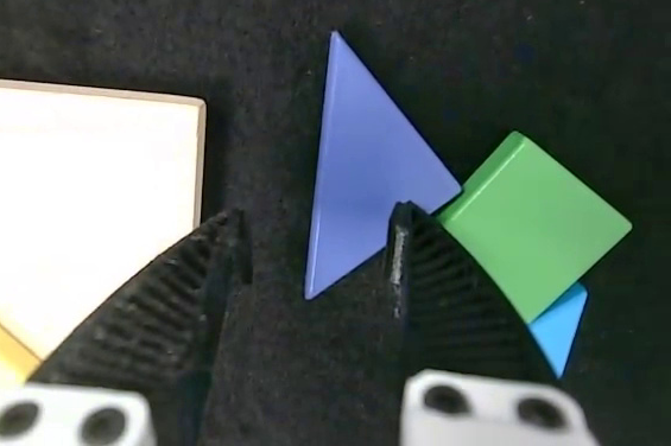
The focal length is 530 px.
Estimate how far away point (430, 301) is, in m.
0.097
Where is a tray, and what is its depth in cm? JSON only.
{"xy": [54, 198], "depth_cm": 13.8}
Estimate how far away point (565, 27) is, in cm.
12.3
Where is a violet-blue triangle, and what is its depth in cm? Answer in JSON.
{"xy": [368, 161], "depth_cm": 12.4}
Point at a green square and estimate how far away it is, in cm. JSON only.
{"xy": [533, 221], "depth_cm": 12.7}
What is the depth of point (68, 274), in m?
0.144
